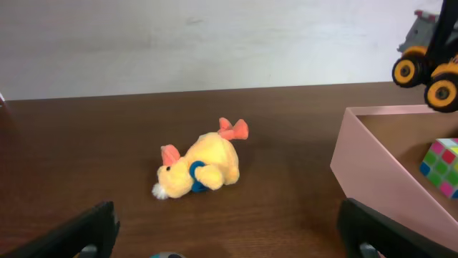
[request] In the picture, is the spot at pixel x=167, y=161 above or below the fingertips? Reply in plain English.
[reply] In the picture, the spot at pixel x=167, y=161 is above the fingertips.
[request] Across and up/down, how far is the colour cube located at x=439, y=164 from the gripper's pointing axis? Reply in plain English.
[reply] To line the gripper up with the colour cube located at x=439, y=164 in its own frame, it should move 28.4 centimetres right and 10.7 centimetres down.
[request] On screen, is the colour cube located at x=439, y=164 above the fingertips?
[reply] Yes.
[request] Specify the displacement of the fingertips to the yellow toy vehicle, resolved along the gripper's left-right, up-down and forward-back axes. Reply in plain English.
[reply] The three-part move needed to put the fingertips on the yellow toy vehicle is 18.7 centimetres right, 3.1 centimetres up and 15.2 centimetres forward.
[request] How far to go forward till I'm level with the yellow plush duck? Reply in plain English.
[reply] In the gripper's forward direction, the gap from the tips to the yellow plush duck measures 17.2 centimetres.
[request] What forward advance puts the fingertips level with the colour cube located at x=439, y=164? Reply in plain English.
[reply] Projected onto the approach axis, the distance from the fingertips to the colour cube located at x=439, y=164 comes to 18.8 centimetres.
